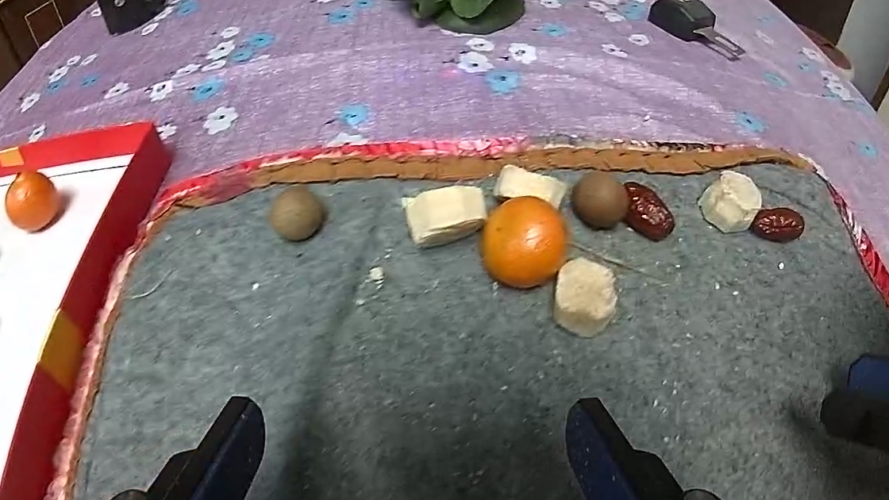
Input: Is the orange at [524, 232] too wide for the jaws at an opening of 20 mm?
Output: yes
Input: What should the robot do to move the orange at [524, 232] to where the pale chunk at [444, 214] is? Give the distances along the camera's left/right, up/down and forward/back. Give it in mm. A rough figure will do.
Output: 28 mm left, then 7 mm up, then 9 mm forward
